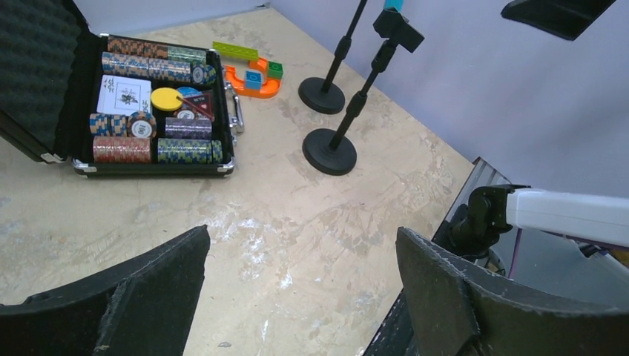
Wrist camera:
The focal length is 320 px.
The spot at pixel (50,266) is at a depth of 35.9 cm.
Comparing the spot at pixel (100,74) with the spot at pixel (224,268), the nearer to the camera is the spot at pixel (224,268).
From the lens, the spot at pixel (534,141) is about 70.3 cm away.
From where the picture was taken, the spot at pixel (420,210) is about 62.4 cm away.
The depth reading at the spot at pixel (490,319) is 6.9 cm.
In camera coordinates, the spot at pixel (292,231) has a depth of 49.7 cm.
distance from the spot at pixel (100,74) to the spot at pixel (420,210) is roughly 61.0 cm
